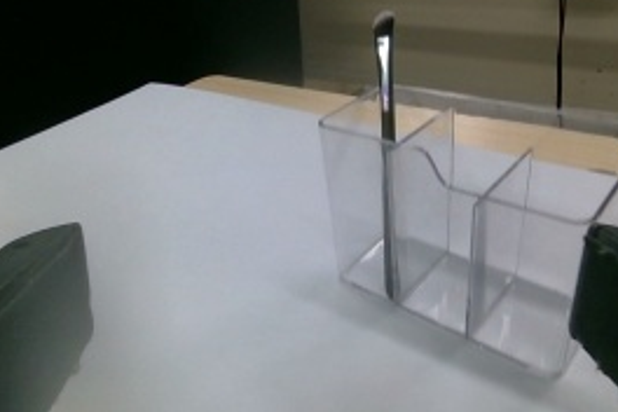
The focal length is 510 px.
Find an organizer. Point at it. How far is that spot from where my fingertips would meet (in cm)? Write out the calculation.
Where the fingertips would meet: at (325, 236), depth ~ 11.2 cm
Organizer: at (539, 148), depth ~ 23.6 cm
Forward = object depth - fingertip depth = 23.6 - 11.2 = 12.4 cm
Right of the fingertips ~ 11.0 cm
Down from the fingertips ~ -3.4 cm
Straight-line distance = sqrt(forward**2 + right**2 + down**2) = sqrt(12.4**2 + 11.0**2 + (-3.4)**2) = 16.9 cm
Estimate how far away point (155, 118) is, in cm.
57.1
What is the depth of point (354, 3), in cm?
159.5
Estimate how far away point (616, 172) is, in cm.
21.2
